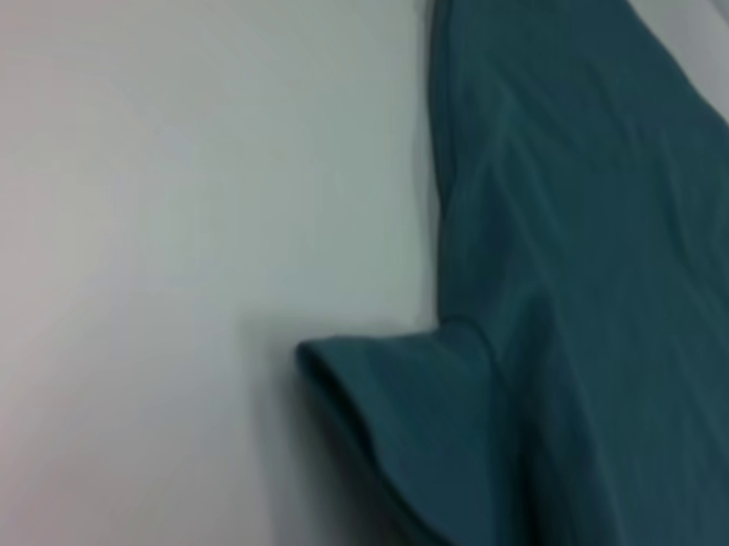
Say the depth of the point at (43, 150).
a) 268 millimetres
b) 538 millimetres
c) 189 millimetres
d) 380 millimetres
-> c)
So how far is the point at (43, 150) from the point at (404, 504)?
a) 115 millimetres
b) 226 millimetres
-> a)
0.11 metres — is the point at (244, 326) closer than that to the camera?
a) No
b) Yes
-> a)
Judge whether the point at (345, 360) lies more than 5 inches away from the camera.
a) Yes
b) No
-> a)
